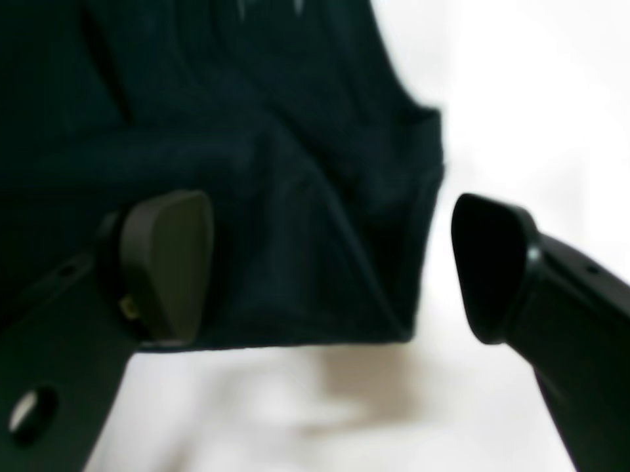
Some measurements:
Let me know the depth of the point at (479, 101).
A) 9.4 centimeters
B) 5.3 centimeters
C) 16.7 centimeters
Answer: C)
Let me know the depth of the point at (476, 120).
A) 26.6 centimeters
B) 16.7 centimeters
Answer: B)
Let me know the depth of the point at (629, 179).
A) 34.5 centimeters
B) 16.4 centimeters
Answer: B)
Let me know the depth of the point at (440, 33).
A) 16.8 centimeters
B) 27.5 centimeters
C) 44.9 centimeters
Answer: A)
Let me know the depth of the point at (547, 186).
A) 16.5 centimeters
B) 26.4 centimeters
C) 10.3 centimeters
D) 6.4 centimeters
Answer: A)
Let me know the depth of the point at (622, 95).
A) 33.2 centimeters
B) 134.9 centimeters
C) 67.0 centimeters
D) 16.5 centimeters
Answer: D)
